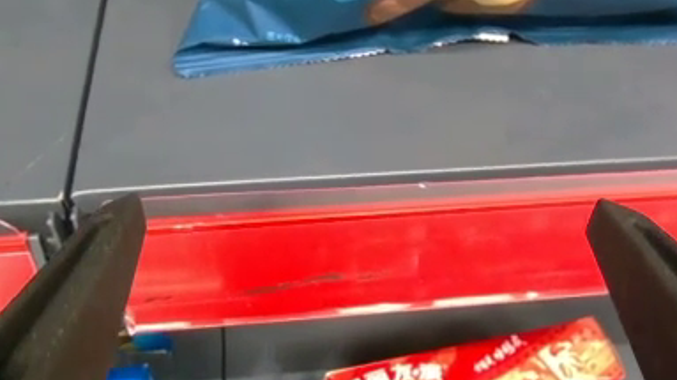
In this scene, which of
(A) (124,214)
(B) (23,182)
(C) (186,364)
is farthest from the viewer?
(C) (186,364)

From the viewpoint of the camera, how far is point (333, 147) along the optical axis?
190 mm

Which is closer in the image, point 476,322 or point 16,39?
point 16,39

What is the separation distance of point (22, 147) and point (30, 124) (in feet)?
0.034

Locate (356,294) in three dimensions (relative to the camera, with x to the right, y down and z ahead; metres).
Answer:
(0.006, 0.035, 0.192)

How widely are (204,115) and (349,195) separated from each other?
5.9 cm

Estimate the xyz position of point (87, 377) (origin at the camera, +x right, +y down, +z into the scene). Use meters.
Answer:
(-0.040, 0.030, 0.089)

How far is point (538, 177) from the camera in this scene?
0.186m

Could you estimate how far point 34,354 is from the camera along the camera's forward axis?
0.077 metres

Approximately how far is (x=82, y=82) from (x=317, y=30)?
86mm

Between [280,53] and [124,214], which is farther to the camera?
[280,53]

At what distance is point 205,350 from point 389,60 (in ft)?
1.423

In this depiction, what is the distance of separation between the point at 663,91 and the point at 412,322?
0.403 m

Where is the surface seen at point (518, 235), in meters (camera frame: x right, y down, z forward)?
(0.059, 0.015, 0.189)

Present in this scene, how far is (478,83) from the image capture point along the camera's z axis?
8.32 inches

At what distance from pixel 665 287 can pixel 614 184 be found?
0.101 meters

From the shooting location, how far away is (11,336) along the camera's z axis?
79 mm

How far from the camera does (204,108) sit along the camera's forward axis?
7.82 inches

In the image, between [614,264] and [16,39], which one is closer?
[614,264]

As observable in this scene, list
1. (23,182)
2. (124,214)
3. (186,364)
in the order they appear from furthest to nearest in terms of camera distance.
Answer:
(186,364) > (23,182) > (124,214)

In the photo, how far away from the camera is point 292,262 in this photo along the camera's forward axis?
18.3 cm

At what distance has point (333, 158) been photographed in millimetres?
187

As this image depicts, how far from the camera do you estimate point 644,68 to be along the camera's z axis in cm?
22.1
